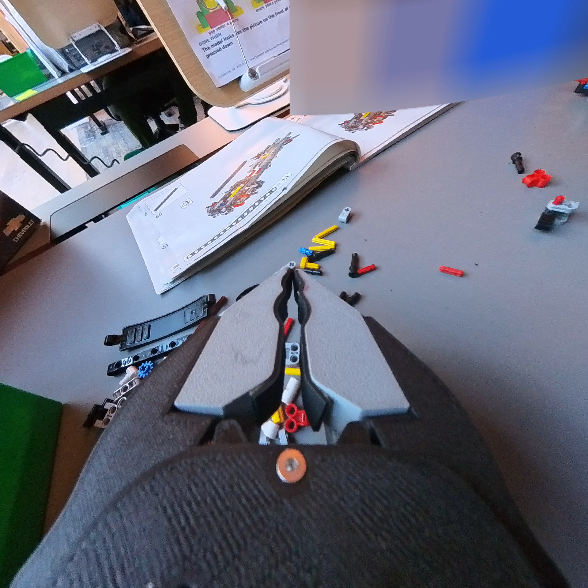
- Camera distance of the grey table located at x=445, y=350? Measure in cm. Answer in a sentence.
- The grey table located at x=445, y=350 sits about 16.0 cm away.
- Which of point x=43, y=130 and the open instruction booklet located at x=242, y=190 is at the greater distance from the camera? Answer in a sentence.
- I think point x=43, y=130.
- Looking at this photo, what's the depth of point x=511, y=183? Measure in cm. Tell me briefly.
- Somewhere near 22.3 cm.
- By what amount is point x=14, y=179 deeper than point x=61, y=342? Measure in cm. Tell me briefly.
- by 246.6 cm
- What's the distance to point x=58, y=161 from the camera position? Measure in cm. Tell me briefly.
- About 256.0 cm from the camera.
